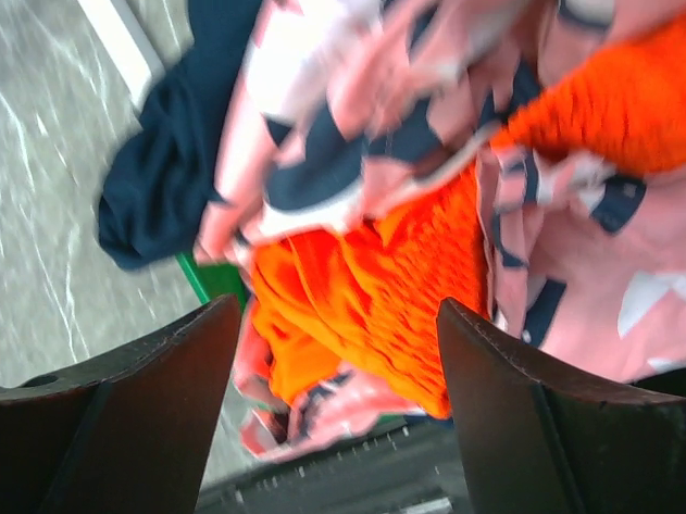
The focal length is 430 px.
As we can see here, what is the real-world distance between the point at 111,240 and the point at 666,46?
27.2 cm

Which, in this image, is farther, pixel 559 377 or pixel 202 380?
pixel 202 380

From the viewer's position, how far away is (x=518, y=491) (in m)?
0.08

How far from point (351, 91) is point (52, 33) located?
16.20 inches

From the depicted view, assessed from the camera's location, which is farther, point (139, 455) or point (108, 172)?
point (108, 172)

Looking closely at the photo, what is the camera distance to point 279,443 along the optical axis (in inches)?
10.50

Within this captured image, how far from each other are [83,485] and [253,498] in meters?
0.42

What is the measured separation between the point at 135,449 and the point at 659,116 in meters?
0.18

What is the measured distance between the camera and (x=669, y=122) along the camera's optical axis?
13.8 centimetres

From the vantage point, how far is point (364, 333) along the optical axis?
8.23 inches

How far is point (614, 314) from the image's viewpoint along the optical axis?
0.17 meters

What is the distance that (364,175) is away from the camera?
0.621 feet

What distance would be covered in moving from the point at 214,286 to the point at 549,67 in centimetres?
25.3

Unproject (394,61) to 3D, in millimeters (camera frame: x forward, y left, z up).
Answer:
(155, -19, 71)

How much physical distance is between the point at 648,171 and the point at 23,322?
67.4 centimetres

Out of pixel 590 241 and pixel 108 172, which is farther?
pixel 108 172

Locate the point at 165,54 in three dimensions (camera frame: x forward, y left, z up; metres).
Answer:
(0.358, 0.149, 0.170)

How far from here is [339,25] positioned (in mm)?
161

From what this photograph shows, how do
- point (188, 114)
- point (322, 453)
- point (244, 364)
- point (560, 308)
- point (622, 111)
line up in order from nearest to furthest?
1. point (622, 111)
2. point (560, 308)
3. point (188, 114)
4. point (244, 364)
5. point (322, 453)

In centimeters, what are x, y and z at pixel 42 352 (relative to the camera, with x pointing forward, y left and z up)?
(55.1, 38.6, -12.3)

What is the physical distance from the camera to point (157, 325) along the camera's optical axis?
0.44 metres

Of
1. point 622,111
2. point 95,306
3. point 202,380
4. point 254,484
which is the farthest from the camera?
point 95,306

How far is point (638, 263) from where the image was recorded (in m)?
0.16
